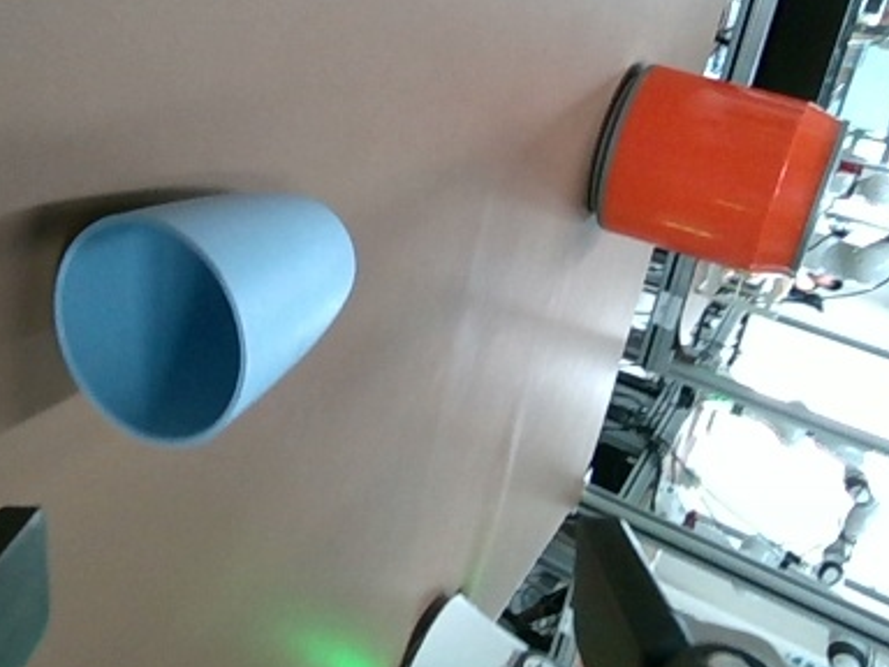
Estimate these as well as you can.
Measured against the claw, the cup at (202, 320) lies left.
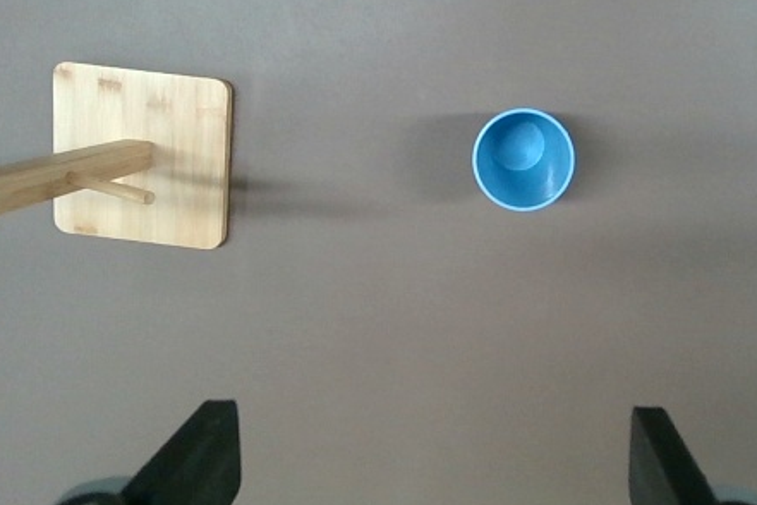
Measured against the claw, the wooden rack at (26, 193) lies left.
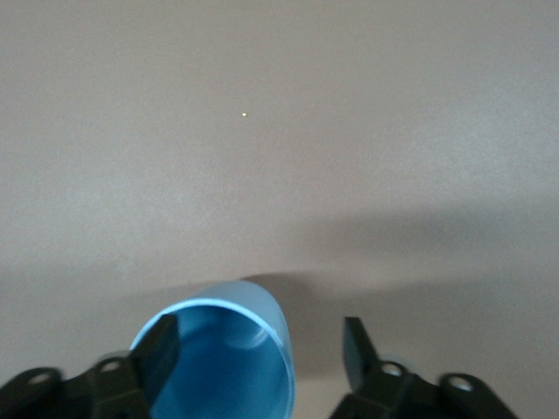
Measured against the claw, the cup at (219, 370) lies left.
